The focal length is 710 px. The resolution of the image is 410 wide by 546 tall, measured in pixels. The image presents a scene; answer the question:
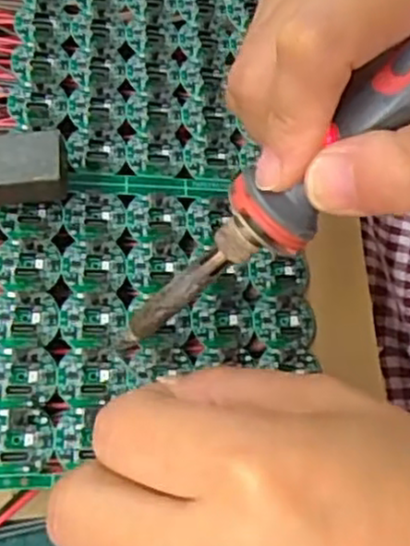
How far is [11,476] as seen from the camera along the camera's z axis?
0.719 ft

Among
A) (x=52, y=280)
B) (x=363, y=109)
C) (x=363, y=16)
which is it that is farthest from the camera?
(x=52, y=280)

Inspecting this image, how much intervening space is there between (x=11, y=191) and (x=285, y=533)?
5.32 inches

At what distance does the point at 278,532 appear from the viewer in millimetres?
152

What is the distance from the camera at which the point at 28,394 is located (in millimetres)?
227

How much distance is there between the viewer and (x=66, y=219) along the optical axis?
24.9cm

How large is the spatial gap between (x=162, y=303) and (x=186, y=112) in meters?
0.089

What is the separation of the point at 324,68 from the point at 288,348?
0.374 feet

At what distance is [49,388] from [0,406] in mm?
15

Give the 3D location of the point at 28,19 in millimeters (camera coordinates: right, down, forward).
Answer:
(-70, -99, 269)

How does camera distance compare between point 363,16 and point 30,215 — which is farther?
point 30,215

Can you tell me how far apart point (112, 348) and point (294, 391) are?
0.067 m

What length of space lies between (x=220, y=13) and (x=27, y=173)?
0.400 feet

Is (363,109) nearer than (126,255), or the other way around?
(363,109)

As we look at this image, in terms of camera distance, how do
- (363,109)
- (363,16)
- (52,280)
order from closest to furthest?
(363,16) → (363,109) → (52,280)

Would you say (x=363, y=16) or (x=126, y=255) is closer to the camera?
(x=363, y=16)

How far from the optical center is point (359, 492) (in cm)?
15.8

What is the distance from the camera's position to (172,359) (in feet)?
0.790

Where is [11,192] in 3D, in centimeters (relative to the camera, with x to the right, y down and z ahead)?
(-6.3, -2.7, 23.0)

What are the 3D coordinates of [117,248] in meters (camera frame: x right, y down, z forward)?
(-0.030, -0.009, 0.249)

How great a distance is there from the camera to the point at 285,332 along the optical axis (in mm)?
253

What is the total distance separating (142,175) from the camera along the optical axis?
0.261 meters

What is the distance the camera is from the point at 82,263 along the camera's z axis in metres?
0.245
